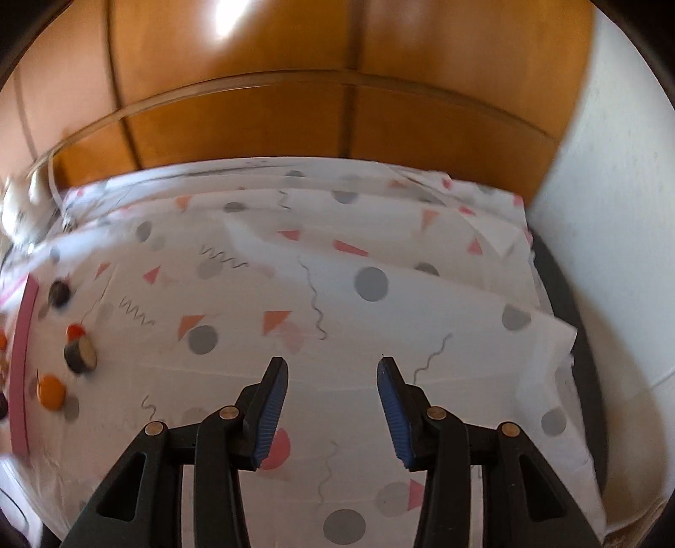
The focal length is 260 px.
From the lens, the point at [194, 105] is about 28 cm away.
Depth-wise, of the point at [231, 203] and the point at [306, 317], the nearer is the point at [306, 317].
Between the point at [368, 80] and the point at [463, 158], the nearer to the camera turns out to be the point at [368, 80].
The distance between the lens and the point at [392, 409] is 9 cm.
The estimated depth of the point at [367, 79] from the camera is 26 cm.
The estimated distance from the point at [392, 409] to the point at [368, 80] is 38 cm.
